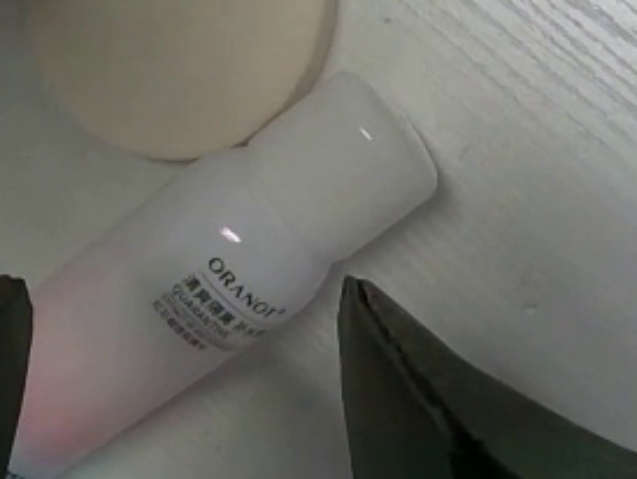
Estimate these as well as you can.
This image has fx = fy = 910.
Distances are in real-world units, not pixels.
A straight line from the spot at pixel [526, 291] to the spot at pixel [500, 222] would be 1.8 centimeters long.
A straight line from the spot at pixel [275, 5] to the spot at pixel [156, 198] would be 5.7 centimeters long.
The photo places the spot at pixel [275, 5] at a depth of 22.7 centimeters.
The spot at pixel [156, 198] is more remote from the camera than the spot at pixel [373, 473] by 9.8 centimeters.
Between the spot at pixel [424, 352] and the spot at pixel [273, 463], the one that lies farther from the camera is the spot at pixel [273, 463].
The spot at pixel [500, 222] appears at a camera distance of 22.9 centimeters.
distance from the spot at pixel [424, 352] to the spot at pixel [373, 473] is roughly 2.0 centimeters
